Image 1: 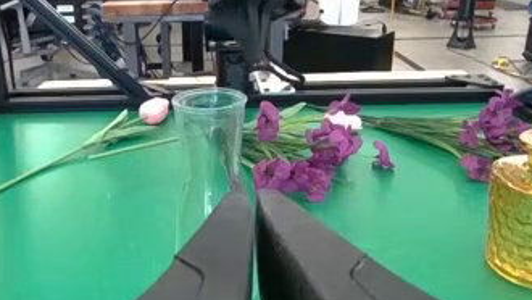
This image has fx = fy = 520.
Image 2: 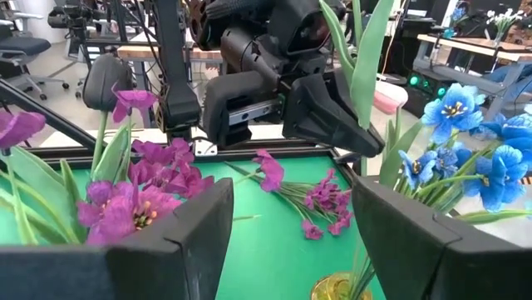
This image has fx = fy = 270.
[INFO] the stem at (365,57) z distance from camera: 18.2 centimetres
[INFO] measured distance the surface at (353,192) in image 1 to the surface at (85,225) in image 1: 25.3 centimetres
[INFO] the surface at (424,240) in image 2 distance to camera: 6.5 centimetres
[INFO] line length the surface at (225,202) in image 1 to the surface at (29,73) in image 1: 383.5 centimetres
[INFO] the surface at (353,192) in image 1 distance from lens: 52.0 centimetres
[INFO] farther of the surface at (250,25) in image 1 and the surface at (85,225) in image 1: the surface at (250,25) in image 1
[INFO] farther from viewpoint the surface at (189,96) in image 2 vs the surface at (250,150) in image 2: the surface at (250,150) in image 2
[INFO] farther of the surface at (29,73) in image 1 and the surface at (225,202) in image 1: the surface at (29,73) in image 1
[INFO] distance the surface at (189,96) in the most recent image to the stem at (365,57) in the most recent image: 43.0 centimetres
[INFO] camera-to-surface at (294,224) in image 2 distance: 47.5 centimetres
